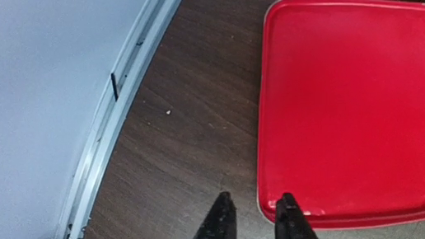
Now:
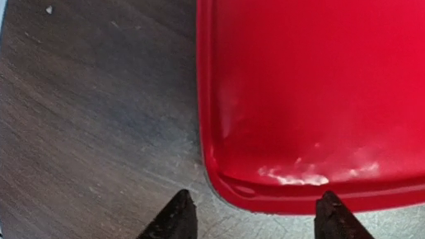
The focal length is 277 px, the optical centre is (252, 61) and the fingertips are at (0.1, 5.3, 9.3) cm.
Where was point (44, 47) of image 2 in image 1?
[161, 132]
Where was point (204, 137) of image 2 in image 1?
[259, 185]
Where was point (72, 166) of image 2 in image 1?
[168, 204]
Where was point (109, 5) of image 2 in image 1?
[207, 114]
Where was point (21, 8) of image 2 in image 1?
[145, 108]
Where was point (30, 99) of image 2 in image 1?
[145, 162]
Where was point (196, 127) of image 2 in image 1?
[256, 181]
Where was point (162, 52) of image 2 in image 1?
[238, 142]
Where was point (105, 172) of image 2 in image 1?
[192, 208]
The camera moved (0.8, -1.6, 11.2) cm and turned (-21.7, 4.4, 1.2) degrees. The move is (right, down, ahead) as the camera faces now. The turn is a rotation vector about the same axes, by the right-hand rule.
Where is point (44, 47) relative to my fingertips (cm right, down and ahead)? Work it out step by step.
In image 1: (161, 132)
Lens distortion: too large to triangulate
Estimated depth ≈ 10.9 cm
Right of the camera ≈ -10.2 cm
Down from the camera ≈ -0.7 cm
From the fingertips = (right, down, depth) - fingertips = (-10.2, -0.7, 10.9) - (0.1, 5.3, 9.3) = (-10.3, -6.0, 1.6) cm
Between the fingers? no
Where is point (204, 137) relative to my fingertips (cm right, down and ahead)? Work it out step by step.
In image 1: (259, 185)
Lens distortion: too large to triangulate
Estimated depth ≈ 11.1 cm
Right of the camera ≈ -2.0 cm
Down from the camera ≈ 3.2 cm
From the fingertips = (right, down, depth) - fingertips = (-2.0, 3.2, 11.1) - (0.1, 5.3, 9.3) = (-2.1, -2.1, 1.8) cm
Between the fingers? no
